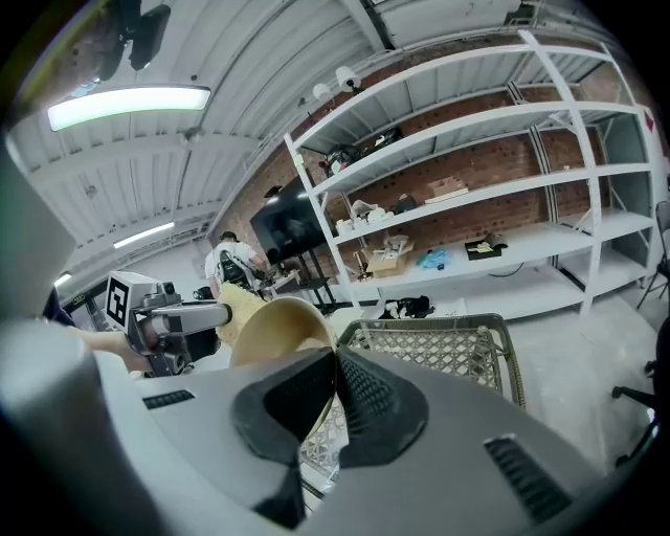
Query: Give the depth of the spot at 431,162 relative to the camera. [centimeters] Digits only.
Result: 108.8
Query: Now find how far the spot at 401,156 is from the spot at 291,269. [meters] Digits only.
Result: 2.033
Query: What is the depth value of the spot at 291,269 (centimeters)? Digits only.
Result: 239.5
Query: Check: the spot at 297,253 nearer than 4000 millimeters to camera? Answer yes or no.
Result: yes
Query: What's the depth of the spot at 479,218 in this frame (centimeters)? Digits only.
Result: 106.1
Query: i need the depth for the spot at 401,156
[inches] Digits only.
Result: 37.6
